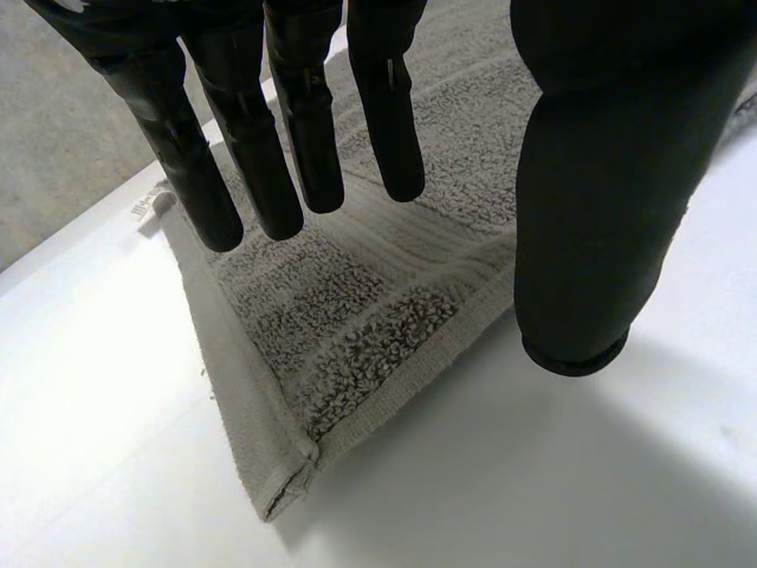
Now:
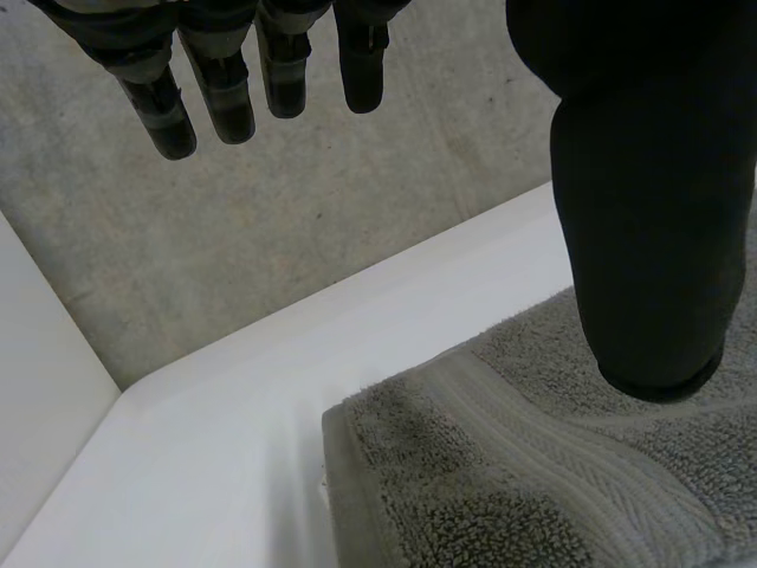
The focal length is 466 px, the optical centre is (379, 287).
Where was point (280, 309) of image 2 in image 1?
[138, 172]
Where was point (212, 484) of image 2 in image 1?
[83, 333]
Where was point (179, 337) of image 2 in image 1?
[27, 223]
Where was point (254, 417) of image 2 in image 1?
[119, 268]
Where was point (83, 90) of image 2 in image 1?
out of view
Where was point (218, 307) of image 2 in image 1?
[62, 180]
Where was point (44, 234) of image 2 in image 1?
out of view
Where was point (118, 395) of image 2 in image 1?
out of view
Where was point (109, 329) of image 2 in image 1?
out of view
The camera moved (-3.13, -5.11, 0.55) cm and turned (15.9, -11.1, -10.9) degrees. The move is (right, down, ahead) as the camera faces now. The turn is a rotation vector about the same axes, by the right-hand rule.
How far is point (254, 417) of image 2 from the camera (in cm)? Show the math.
Match in image 1: (119, 268)
Lens distortion: small
With the camera's turn undone = (119, 268) rotated by (-15.9, 11.1, 10.9) degrees = (220, 357)
Disparity in y = 357 - 417 = -60 px
Pixels from centre = 357 - 287 = 70 px
Depth = (focal length * move down - pixels from centre * move ahead) / disparity = (466 * (-5.11) - 70 * 0.55) / (-60) = (-2381.26 - 38.5) / (-60) = -2419.76 / (-60) = 40.3 cm
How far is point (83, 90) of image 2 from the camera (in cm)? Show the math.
Match in image 1: out of view, so can't triangulate
Estimated depth: about 57.4 cm
